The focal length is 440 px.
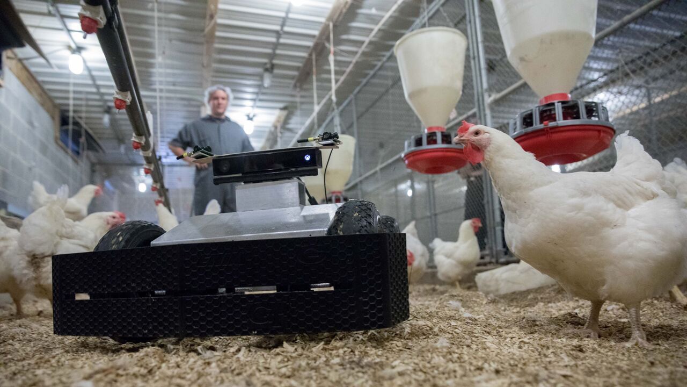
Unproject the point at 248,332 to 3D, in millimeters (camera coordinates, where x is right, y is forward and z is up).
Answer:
(-270, 1255, -395)

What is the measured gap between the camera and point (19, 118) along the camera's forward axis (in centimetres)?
599

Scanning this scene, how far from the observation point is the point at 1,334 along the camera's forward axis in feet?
5.84

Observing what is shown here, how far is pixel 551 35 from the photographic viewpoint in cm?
203

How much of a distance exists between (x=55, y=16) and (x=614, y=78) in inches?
231

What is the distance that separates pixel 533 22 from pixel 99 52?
607cm

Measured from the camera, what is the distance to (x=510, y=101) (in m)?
3.84

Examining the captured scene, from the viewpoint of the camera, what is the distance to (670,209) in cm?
154

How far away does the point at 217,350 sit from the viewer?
4.21ft

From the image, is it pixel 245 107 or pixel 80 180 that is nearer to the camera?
pixel 245 107

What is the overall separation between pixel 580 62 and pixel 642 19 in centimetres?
103

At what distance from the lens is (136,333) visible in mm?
1312

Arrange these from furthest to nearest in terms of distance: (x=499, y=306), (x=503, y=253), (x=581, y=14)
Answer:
(x=503, y=253)
(x=499, y=306)
(x=581, y=14)

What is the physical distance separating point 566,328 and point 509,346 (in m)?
0.56

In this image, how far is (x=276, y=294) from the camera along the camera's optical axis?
125 centimetres

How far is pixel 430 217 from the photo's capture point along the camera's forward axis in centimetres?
500

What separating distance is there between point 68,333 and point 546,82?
2.23 metres

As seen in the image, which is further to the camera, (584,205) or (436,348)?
(584,205)

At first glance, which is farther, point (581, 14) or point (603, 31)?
point (603, 31)

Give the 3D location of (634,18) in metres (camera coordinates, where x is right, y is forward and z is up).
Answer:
(1.72, 2.61, 1.04)

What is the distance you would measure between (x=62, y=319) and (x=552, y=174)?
68.2 inches

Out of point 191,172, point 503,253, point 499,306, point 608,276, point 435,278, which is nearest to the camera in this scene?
point 608,276

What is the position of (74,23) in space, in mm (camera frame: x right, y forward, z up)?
(-3314, 5438, 2095)
